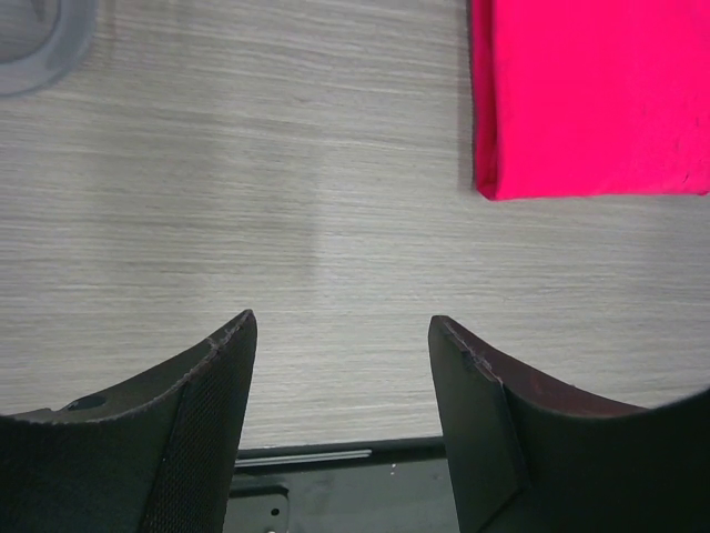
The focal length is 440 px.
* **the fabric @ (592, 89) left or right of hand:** right
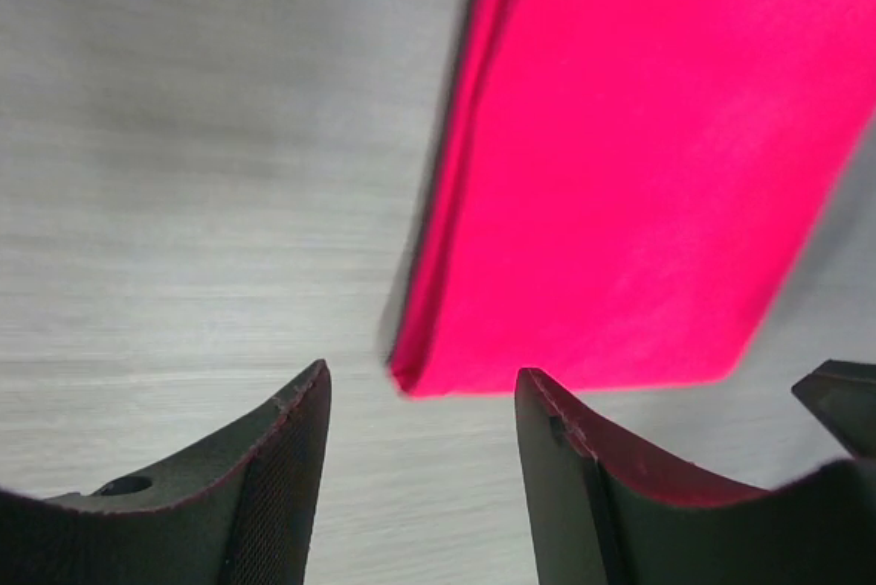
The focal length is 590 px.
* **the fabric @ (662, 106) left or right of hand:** right
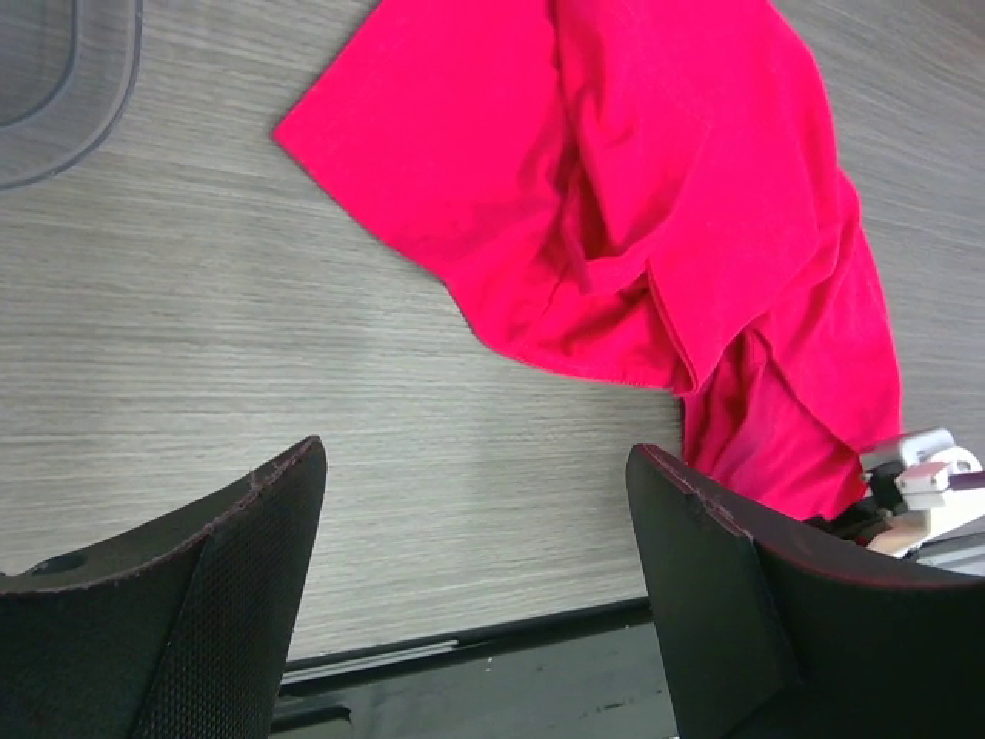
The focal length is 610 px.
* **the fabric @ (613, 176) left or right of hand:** right
